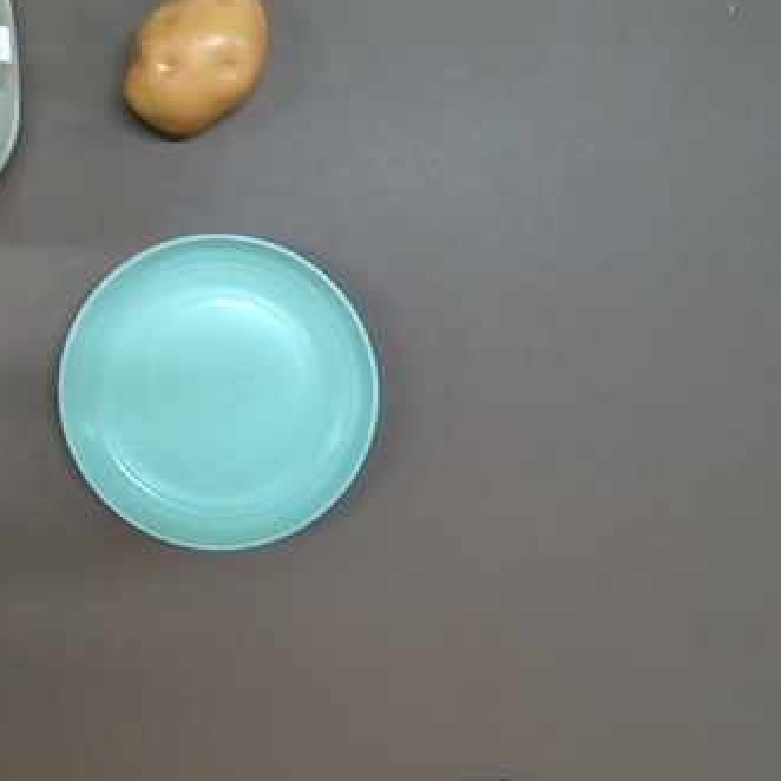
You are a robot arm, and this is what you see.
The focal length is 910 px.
Query: Not the length, the width: how wide is the brown potato, in inches?
Result: 3.5
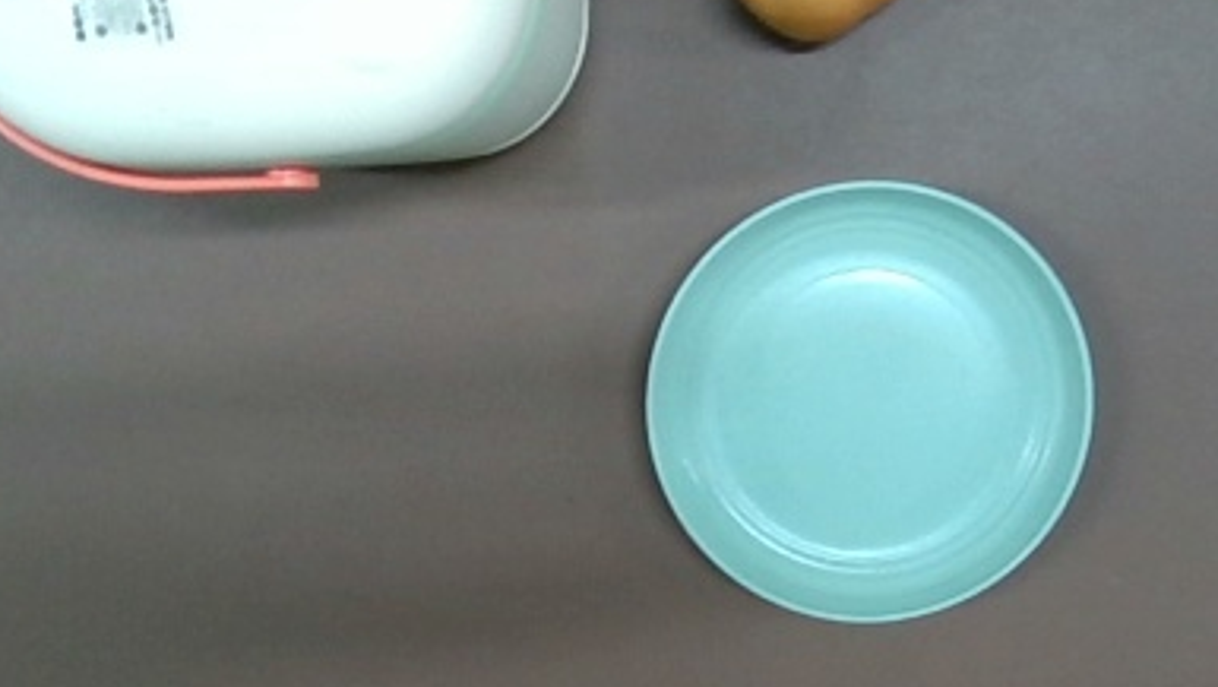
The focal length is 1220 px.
Query: Not the length, the width: how wide is the plate at pixel (871,368), in inches?
Result: 7.9
